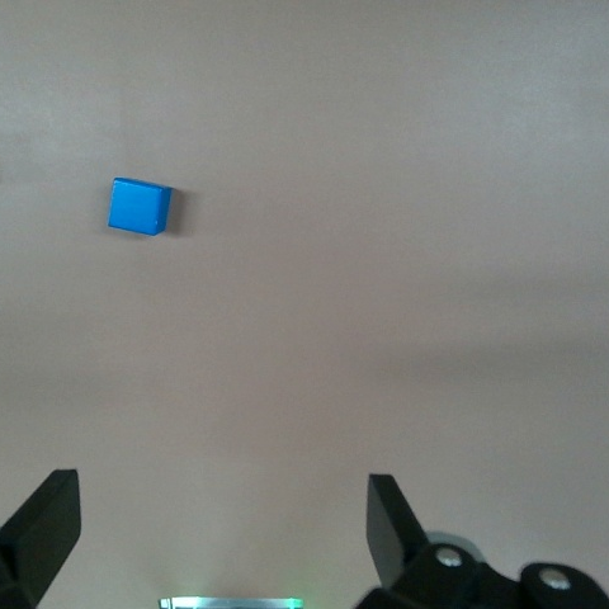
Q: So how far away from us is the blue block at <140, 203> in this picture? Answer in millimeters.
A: 492
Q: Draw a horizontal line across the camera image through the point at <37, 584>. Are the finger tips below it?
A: no
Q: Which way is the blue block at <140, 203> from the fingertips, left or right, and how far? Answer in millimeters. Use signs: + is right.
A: -107
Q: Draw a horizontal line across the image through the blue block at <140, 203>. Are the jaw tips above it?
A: no
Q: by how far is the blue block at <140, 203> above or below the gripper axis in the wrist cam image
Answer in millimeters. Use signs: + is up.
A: +124
